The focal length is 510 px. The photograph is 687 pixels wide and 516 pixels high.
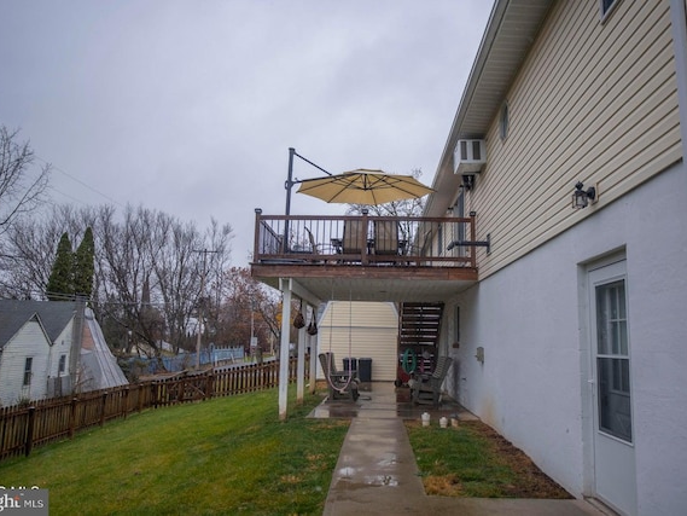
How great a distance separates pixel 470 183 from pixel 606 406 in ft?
19.7

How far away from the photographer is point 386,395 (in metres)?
12.3

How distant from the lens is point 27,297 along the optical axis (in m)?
33.7

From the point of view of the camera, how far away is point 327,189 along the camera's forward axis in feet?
32.6

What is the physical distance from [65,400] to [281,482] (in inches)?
332

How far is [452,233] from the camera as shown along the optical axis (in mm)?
11790

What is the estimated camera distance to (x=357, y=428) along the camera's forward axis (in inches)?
305

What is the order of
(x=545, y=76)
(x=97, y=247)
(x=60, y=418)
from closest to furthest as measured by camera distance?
(x=545, y=76) < (x=60, y=418) < (x=97, y=247)

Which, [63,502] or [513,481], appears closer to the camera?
[513,481]

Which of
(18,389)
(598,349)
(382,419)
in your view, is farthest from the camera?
(18,389)

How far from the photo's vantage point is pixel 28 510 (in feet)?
17.4

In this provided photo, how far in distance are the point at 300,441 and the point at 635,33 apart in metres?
5.83

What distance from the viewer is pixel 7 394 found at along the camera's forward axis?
19.5 meters

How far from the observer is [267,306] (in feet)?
140

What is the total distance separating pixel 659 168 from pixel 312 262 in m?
6.36

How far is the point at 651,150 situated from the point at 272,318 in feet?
135

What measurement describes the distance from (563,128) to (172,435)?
8604 mm

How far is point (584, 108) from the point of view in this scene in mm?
4615

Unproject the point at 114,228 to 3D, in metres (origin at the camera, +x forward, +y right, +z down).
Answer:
(38.65, -17.26, -2.18)

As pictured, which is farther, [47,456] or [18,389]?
[18,389]

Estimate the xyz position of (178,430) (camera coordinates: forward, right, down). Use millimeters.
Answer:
(10232, -3300, 3449)

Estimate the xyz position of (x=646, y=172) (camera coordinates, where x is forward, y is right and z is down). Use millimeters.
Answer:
(3400, 2041, -577)

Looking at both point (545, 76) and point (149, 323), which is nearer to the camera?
point (545, 76)
